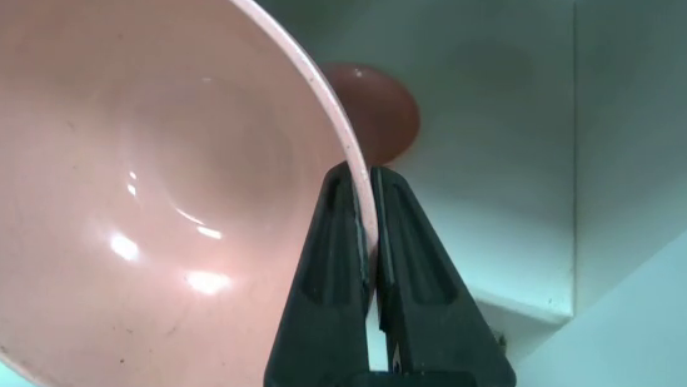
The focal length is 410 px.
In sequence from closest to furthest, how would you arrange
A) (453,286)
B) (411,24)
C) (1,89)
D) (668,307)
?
(453,286) < (1,89) < (668,307) < (411,24)

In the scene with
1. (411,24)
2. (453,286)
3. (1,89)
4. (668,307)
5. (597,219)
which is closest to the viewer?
(453,286)

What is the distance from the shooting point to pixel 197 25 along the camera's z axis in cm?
12.2

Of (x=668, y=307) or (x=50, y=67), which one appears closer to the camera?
(x=50, y=67)

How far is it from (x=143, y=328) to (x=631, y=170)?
0.969 feet

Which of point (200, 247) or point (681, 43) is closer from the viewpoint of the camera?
point (200, 247)

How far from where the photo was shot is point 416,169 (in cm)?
38.0

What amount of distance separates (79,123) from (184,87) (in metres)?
0.043

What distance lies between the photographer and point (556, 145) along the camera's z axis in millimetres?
404

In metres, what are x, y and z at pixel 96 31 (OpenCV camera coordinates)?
(-0.079, -0.052, 0.128)

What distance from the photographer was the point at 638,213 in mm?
243

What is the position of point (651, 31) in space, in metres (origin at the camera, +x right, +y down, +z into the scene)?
(0.220, -0.116, 0.293)

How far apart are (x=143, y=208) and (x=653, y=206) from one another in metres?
0.262

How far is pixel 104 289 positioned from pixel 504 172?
336 millimetres

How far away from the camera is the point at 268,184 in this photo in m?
0.151

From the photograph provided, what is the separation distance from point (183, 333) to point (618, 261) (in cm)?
25.0

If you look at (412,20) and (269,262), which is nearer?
(269,262)

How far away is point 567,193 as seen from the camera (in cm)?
36.9

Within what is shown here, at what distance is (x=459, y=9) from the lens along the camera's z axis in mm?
553

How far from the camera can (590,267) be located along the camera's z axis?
11.59 inches

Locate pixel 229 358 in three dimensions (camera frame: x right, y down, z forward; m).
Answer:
(-0.041, 0.059, 0.146)

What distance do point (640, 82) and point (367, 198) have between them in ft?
0.952

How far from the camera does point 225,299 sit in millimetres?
159
